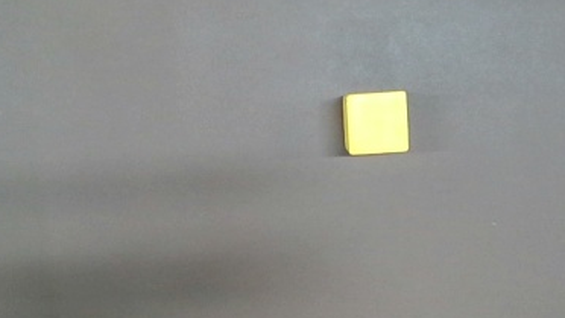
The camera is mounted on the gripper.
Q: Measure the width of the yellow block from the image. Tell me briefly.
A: In reality, the yellow block is 0.051 metres wide.
